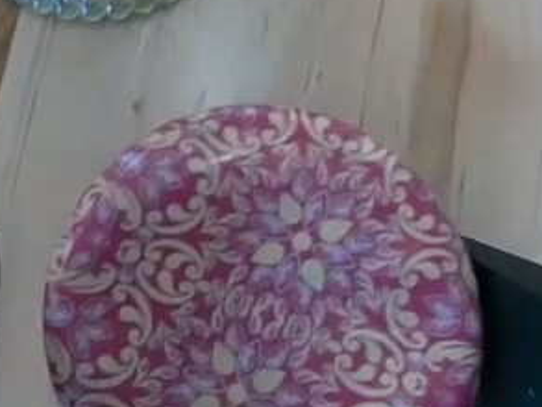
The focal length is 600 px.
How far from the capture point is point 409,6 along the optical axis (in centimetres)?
13.8

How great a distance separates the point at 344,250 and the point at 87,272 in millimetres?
37

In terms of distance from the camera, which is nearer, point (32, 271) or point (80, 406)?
point (80, 406)

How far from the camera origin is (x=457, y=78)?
0.138m

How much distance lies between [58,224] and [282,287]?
5.4 centimetres

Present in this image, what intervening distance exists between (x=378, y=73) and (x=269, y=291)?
66 millimetres

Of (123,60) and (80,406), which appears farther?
(123,60)

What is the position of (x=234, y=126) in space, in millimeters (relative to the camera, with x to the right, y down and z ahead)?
(-6, -11, 90)

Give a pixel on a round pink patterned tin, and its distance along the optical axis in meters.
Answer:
(261,285), 0.088 meters

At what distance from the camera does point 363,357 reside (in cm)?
8.9

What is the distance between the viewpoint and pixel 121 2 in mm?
122

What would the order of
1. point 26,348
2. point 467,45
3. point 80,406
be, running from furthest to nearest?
point 467,45 > point 26,348 > point 80,406

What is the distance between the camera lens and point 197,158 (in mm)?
87

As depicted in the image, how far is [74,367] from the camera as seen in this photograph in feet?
0.268

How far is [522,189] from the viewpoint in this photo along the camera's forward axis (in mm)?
136

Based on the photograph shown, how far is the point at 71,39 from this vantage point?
4.86 inches

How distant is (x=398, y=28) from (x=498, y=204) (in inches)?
1.68

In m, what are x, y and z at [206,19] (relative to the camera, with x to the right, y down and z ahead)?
(-0.014, -0.041, 0.130)
